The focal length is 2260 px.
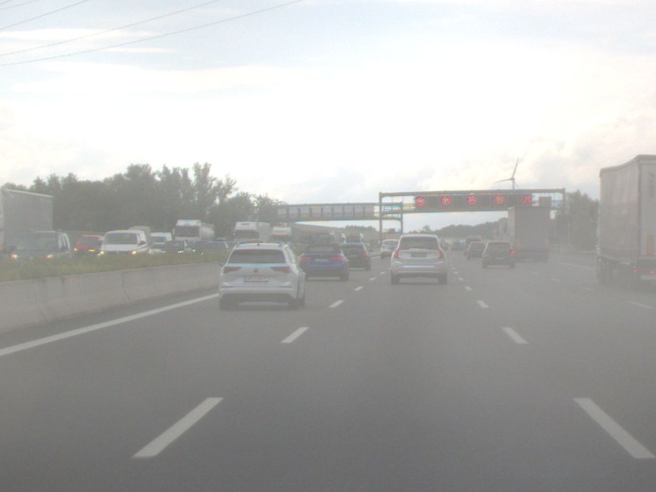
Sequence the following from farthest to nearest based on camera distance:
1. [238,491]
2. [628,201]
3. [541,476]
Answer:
[628,201]
[541,476]
[238,491]

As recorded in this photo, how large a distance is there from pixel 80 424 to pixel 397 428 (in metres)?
2.66

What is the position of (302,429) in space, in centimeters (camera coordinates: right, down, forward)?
(-20, 147, 1827)

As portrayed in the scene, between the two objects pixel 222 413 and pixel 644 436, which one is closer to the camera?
pixel 644 436

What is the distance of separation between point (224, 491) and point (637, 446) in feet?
13.8

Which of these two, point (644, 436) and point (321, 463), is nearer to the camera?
point (321, 463)

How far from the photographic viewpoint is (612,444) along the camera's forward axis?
17.1 m

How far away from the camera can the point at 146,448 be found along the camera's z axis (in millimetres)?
16917

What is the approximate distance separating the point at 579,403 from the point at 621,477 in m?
6.40

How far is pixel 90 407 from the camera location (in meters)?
20.8

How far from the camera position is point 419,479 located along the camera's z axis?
14.5 meters

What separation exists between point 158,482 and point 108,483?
32cm

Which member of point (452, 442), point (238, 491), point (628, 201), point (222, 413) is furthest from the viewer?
point (628, 201)

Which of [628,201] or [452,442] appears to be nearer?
[452,442]

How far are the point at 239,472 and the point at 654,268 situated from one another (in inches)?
1987

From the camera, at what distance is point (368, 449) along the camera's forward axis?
16.6m

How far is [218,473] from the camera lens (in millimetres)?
14879

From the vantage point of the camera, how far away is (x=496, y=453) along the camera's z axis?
16.3 m

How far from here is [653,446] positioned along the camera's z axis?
55.5 ft

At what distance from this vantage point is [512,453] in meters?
16.2

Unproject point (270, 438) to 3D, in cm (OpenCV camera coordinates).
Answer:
(-44, 148, 1750)

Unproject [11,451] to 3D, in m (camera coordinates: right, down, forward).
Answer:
(-2.30, 1.49, 16.59)

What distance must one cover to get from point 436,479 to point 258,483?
1.16 m
